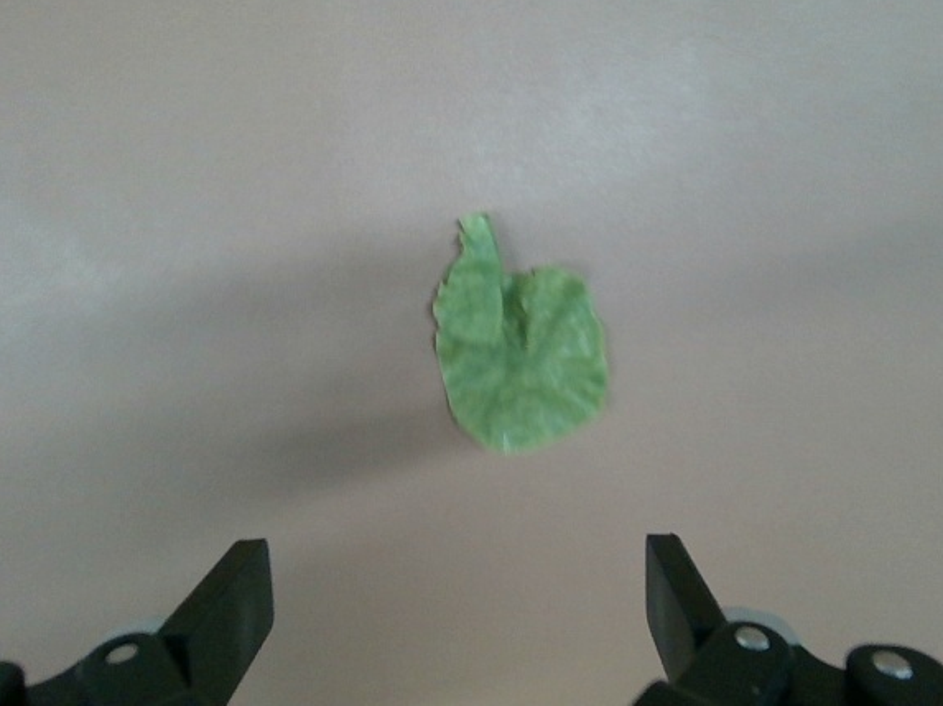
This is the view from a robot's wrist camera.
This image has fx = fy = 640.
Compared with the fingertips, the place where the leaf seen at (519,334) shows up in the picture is higher.
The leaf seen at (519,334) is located 24.5 cm from the end effector's fingertips.
